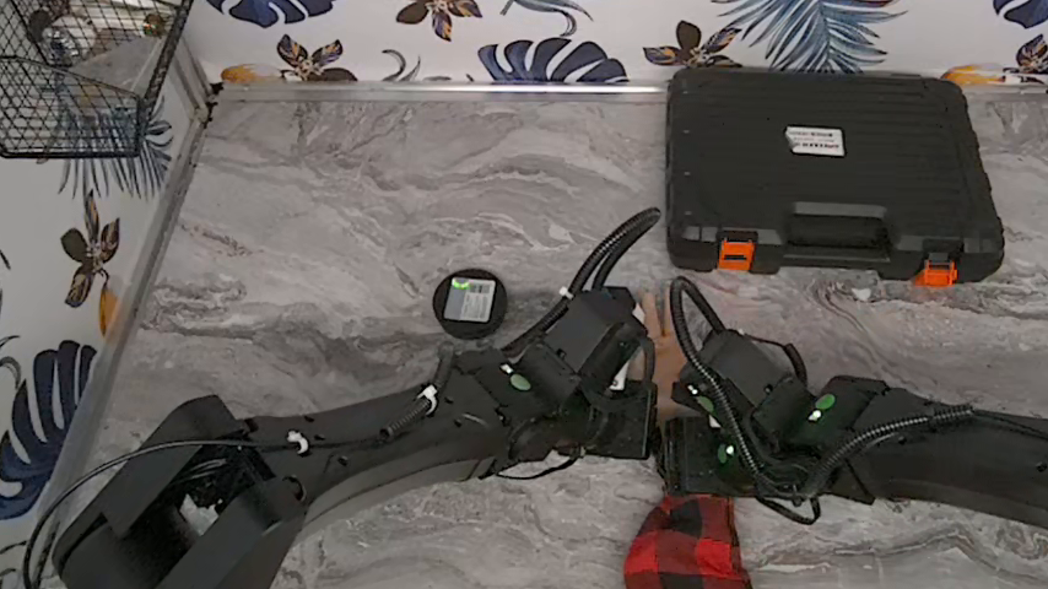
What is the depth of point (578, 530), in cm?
87.6
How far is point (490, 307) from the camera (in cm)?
100.8
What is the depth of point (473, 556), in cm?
86.2
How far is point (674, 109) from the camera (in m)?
1.157
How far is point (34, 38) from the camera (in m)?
0.849
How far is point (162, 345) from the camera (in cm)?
100.3
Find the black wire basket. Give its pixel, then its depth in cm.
(49, 27), 85.2 cm
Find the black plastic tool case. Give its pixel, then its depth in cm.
(860, 173), 106.5 cm
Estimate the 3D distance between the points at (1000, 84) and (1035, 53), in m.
0.059
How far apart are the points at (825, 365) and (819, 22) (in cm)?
46.5
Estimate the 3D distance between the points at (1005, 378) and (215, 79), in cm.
107.3
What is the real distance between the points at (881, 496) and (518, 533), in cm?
39.2
